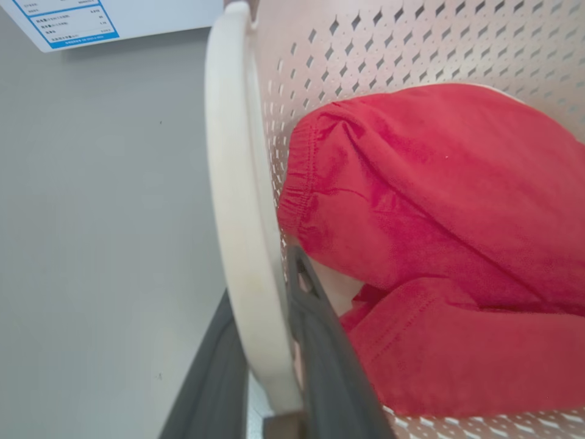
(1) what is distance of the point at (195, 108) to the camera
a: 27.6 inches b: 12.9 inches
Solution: b
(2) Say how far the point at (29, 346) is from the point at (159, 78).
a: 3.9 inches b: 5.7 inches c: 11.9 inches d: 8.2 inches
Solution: c
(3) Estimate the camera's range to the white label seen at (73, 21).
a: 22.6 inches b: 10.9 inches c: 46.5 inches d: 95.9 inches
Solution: b
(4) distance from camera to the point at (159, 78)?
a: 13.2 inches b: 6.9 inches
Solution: a
